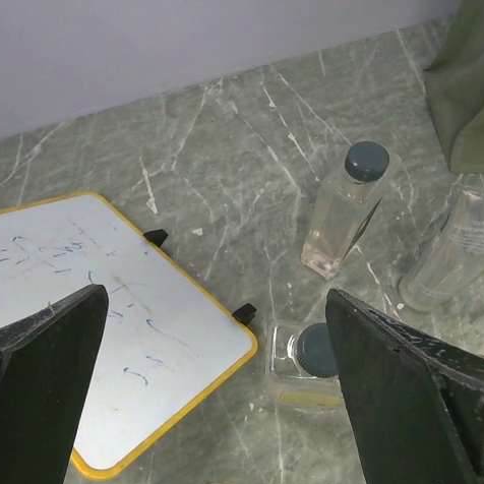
How about the black cap at 367,158, does it exceed 2 cm across? True or false? True.
How far does the black cap at 367,158 lie from the point of view of this shot (centimeters)? Digits only. 33.8
